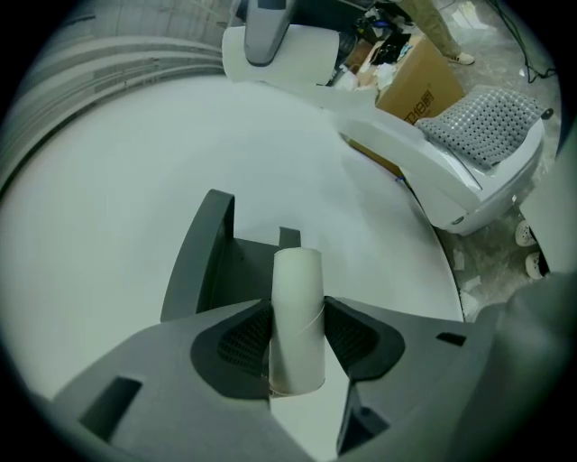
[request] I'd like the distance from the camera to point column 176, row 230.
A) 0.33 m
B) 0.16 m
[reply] B)
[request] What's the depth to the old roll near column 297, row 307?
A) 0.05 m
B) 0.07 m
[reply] B)
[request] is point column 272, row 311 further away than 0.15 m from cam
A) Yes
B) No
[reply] B)
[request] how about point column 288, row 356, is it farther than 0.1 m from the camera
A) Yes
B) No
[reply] B)
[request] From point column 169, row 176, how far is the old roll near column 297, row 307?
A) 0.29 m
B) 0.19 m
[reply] A)
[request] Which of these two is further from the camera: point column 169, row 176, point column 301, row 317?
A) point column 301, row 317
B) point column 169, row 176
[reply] B)
